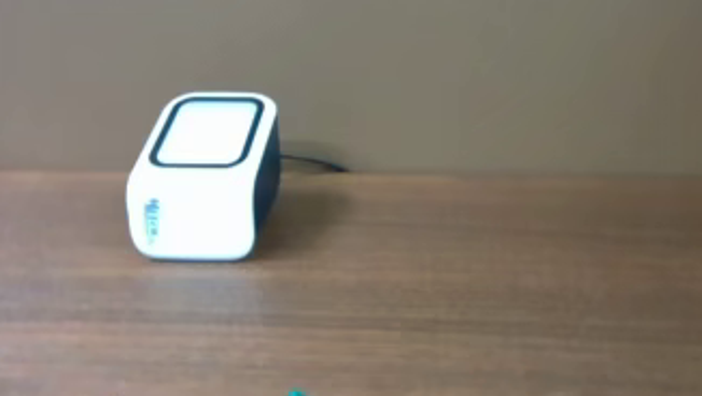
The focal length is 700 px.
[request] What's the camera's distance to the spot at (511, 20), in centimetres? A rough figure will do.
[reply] 57 cm
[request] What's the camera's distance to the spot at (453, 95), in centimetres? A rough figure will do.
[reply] 60 cm
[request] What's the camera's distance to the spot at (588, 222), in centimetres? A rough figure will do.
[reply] 53 cm
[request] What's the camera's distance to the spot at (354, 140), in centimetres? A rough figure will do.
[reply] 64 cm
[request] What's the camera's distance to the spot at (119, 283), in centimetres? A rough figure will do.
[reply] 51 cm
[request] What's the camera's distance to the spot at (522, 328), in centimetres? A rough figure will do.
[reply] 42 cm
